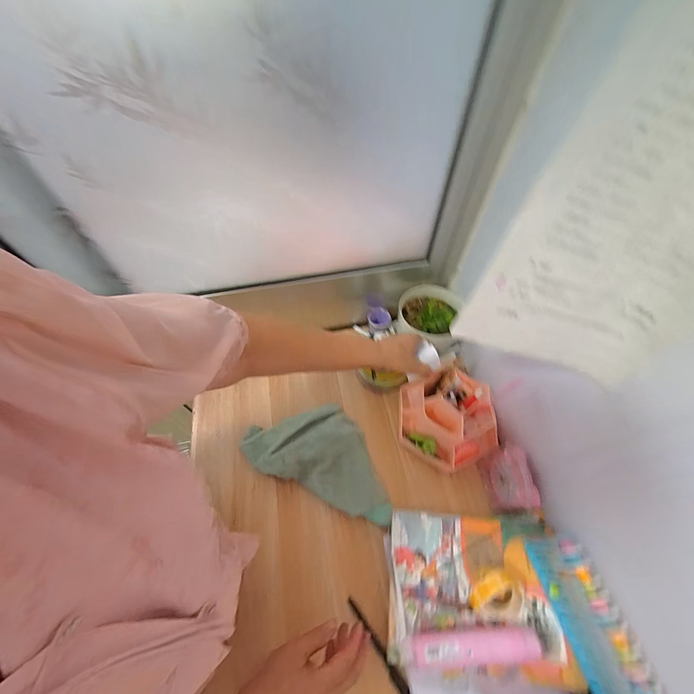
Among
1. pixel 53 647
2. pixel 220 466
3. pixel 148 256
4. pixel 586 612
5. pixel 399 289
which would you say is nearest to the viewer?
pixel 53 647

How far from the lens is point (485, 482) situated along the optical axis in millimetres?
549

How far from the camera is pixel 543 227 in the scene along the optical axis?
0.272 meters

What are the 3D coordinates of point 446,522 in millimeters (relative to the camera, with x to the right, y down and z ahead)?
(162, 287, 498)

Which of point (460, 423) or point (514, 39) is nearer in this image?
point (514, 39)

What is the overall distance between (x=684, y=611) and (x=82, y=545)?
71.0 centimetres

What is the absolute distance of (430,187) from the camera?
0.793 metres

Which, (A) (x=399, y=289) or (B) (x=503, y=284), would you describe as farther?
(A) (x=399, y=289)

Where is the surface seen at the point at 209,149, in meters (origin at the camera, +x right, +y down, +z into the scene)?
(-0.176, -0.253, 0.392)

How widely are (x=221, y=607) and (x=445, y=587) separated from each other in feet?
1.126

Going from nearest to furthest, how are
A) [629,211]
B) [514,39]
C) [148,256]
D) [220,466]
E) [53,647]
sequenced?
[53,647] < [629,211] < [514,39] < [148,256] < [220,466]

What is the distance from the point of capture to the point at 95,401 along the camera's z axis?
18.9 cm

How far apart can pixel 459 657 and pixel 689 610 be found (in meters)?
0.327

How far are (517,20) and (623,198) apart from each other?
0.831 feet

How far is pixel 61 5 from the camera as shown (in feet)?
0.917

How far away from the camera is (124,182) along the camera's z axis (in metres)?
0.407

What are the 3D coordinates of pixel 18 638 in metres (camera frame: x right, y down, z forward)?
(-0.169, 0.150, 0.158)

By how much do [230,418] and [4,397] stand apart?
48.8 centimetres

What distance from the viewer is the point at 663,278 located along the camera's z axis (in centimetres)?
28.2

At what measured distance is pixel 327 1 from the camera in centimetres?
22.4

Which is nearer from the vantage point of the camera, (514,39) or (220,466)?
(514,39)

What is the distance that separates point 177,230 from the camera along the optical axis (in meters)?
0.472

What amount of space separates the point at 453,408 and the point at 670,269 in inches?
12.31
